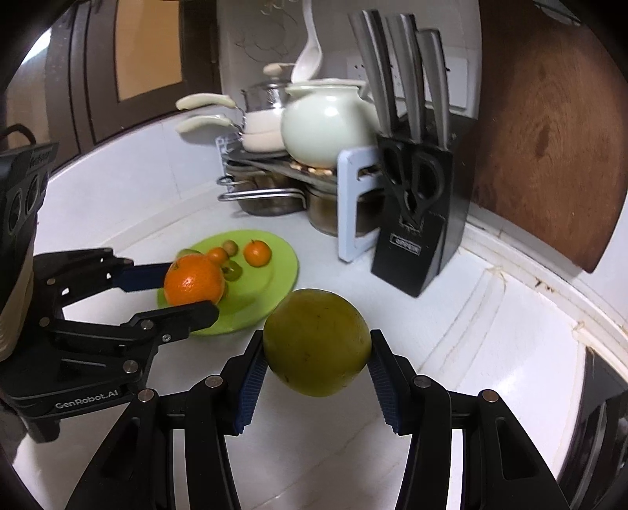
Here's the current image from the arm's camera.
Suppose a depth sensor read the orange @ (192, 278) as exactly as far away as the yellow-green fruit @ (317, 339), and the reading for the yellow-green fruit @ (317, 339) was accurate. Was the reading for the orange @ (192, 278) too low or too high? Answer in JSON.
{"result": "too low"}
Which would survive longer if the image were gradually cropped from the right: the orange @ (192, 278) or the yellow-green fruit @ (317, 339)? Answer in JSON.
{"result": "the orange"}
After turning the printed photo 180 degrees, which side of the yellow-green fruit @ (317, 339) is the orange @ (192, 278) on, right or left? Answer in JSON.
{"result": "right"}
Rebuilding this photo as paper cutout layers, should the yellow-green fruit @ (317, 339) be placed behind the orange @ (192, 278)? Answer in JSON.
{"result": "no"}
